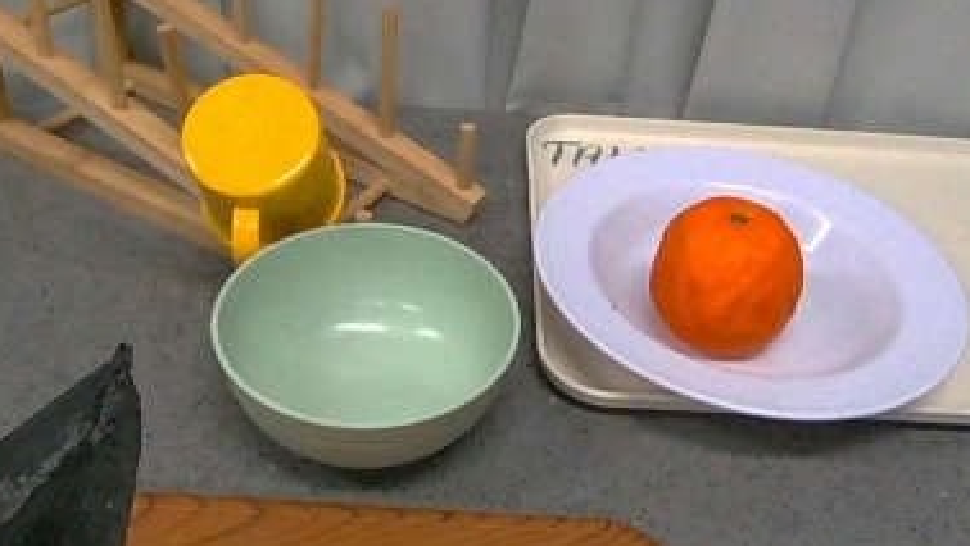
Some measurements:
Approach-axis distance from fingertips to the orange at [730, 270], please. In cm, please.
33.5 cm
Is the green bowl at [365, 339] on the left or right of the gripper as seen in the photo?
left
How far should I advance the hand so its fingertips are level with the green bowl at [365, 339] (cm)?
33.1 cm
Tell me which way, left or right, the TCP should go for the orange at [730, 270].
right
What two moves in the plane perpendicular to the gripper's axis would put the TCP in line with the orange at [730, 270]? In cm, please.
right: 11.8 cm and down: 20.3 cm
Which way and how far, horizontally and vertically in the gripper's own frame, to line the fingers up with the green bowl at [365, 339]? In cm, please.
left: 5.8 cm and down: 24.0 cm
